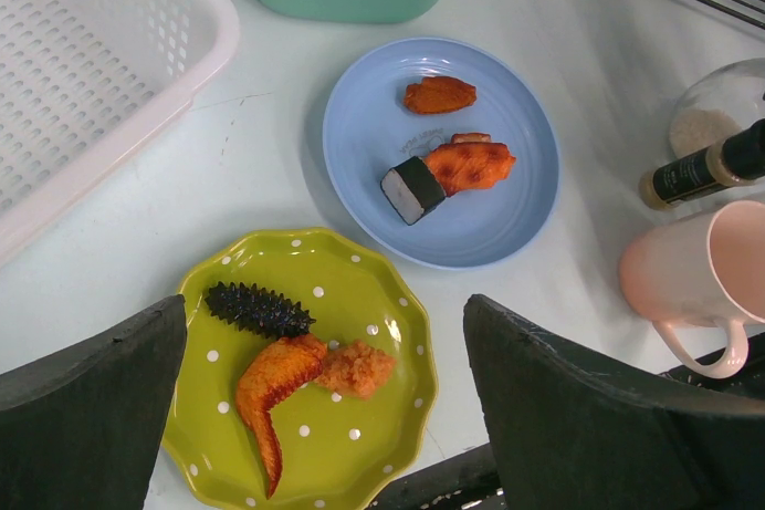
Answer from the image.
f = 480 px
the green plate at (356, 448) L/R of the jaws: right
the bottle at (754, 155) forward offset from the jaw tips along the approach axis: 7 inches
the bottle at (754, 155) left/right from fingers: right by 12 inches
